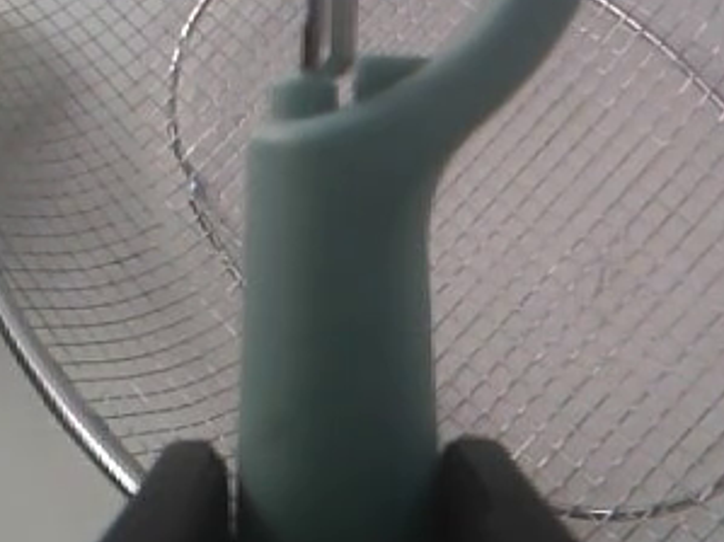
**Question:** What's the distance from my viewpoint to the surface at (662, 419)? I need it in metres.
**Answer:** Somewhere near 0.293 m.

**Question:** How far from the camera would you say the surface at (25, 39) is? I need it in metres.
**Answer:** Estimated at 0.377 m.

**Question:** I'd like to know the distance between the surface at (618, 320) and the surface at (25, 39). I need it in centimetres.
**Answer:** About 20.6 cm.

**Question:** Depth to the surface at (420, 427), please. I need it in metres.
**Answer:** Roughly 0.111 m.

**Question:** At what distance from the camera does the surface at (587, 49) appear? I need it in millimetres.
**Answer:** Roughly 331 mm.

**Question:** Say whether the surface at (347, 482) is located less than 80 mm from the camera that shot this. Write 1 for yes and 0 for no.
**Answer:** 0

